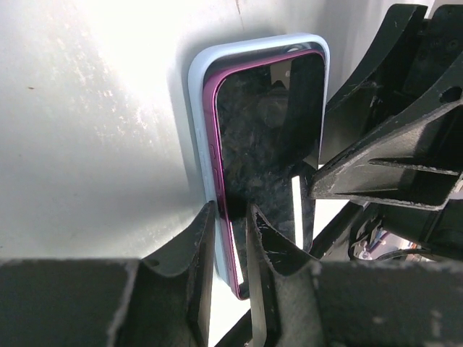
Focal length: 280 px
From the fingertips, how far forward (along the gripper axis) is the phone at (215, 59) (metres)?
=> 0.029
